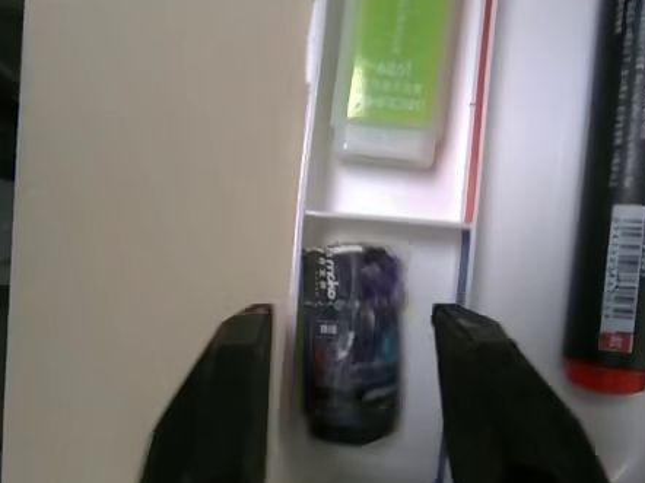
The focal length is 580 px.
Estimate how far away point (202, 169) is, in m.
0.139
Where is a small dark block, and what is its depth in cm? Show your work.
Position in the image: (350, 345)
Opposite edges: (352, 244), (352, 444)
Span in the image = 444 - 244 = 200 px
Physical span: about 4.4 cm
Depth = focal length * physical span / span in the image = 580 * 4.4 / 200 = 12.8 cm
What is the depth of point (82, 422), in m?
0.144
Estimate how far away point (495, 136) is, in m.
0.131
